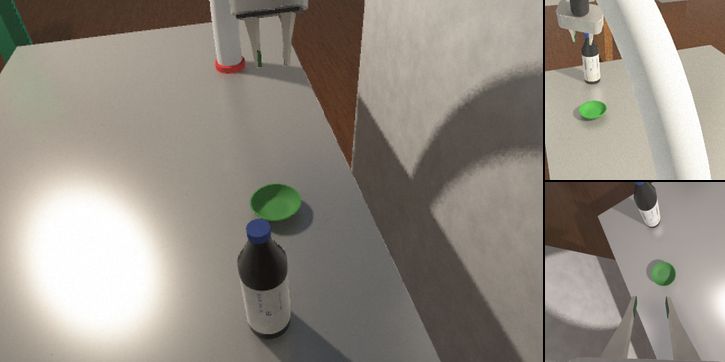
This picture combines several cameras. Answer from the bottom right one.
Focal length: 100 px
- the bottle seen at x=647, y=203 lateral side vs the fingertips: left
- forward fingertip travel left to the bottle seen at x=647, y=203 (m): 0.23
